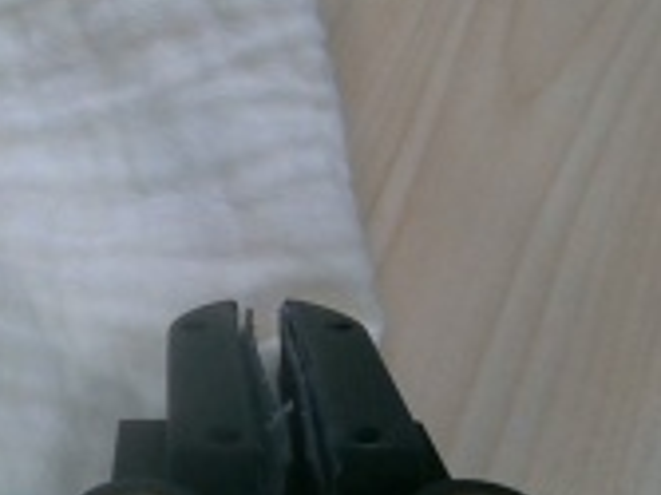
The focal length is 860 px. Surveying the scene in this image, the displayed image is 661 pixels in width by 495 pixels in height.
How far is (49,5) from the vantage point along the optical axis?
15.2 centimetres

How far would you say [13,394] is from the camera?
93 mm

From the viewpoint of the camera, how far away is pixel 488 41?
17.4 centimetres

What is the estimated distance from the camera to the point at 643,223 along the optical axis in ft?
0.51

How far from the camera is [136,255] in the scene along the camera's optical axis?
4.48 inches

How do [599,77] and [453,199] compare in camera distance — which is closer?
[453,199]

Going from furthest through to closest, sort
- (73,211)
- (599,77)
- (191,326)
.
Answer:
(599,77) → (73,211) → (191,326)

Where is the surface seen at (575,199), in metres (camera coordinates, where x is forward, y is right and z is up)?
(0.156, 0.041, 0.008)

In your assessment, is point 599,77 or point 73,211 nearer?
point 73,211

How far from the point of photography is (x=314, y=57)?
15.6 centimetres

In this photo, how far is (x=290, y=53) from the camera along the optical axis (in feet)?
0.51

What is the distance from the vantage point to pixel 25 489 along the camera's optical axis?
0.287 feet

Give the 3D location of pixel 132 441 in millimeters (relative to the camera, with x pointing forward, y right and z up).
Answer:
(80, -19, -19)

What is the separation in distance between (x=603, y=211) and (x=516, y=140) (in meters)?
0.02

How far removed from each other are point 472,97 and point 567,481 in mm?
72

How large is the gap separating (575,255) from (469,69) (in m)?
0.04

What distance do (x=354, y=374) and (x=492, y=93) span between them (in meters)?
0.09

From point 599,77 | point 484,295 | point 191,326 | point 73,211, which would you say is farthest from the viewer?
point 599,77

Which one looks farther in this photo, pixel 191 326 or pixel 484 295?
pixel 484 295

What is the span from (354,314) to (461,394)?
22 millimetres

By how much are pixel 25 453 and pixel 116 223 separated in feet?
0.13

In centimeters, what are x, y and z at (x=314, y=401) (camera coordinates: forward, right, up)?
(8.2, -0.2, -1.5)

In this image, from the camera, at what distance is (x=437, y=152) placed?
156 mm
